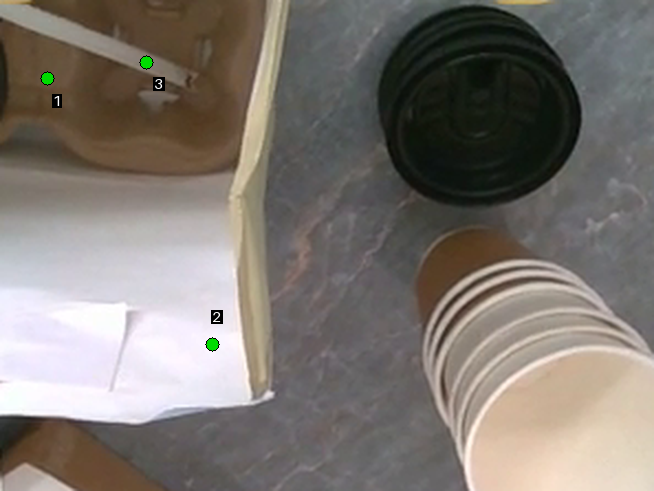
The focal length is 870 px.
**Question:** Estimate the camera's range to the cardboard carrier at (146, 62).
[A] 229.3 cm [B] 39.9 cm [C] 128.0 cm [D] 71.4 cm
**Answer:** [B] 39.9 cm

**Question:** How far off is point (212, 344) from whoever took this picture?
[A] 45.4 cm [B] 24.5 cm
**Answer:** [B] 24.5 cm

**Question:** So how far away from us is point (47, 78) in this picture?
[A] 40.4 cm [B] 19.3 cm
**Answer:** [A] 40.4 cm

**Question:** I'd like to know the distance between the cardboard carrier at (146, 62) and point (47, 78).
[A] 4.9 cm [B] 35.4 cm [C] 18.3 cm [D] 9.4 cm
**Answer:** [A] 4.9 cm

